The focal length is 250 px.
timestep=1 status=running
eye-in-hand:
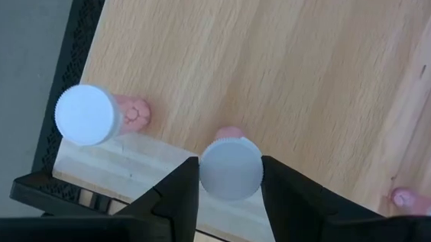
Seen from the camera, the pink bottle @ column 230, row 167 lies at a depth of 10.0 centimeters.
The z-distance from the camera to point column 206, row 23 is 15.9 centimeters.
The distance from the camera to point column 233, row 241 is 16.3 centimeters.
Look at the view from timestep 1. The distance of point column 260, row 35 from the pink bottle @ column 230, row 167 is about 9.6 centimeters.
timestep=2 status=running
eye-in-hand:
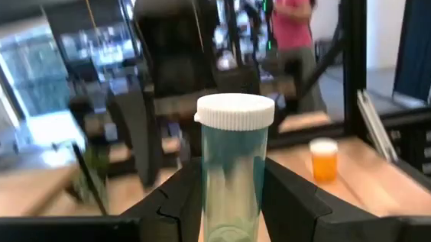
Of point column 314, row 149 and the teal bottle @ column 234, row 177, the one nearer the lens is the teal bottle @ column 234, row 177.
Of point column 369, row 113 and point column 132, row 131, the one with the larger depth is point column 369, row 113.
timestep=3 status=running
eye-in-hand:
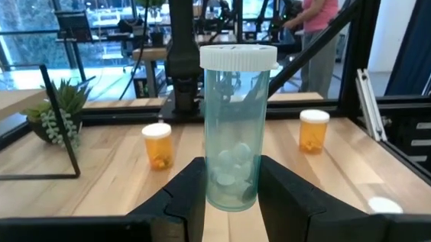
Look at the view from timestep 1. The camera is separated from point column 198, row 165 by 9.7 centimeters.
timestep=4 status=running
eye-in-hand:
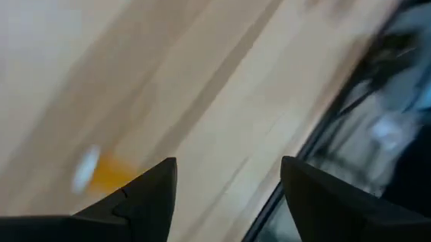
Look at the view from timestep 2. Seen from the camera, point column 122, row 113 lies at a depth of 17.0 centimeters.
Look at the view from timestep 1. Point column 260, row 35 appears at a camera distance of 15.8 centimeters.
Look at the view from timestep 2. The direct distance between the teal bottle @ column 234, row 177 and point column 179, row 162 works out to 52.3 centimeters.
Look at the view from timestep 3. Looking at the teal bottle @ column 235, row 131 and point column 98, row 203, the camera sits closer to the teal bottle @ column 235, row 131.
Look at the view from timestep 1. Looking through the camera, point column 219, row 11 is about 15.8 centimeters away.
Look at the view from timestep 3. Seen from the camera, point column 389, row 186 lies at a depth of 34.2 centimeters.
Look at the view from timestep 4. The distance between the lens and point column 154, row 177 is 8.2 centimeters.
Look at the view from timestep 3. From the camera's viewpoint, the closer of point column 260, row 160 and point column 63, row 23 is point column 260, row 160.
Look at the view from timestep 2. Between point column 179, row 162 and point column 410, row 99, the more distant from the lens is point column 410, row 99.
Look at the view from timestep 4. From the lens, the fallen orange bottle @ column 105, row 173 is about 19.8 centimeters away.
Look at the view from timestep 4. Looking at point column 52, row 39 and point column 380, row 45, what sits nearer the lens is point column 52, row 39.
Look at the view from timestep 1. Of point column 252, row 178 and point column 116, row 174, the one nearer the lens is point column 252, row 178.
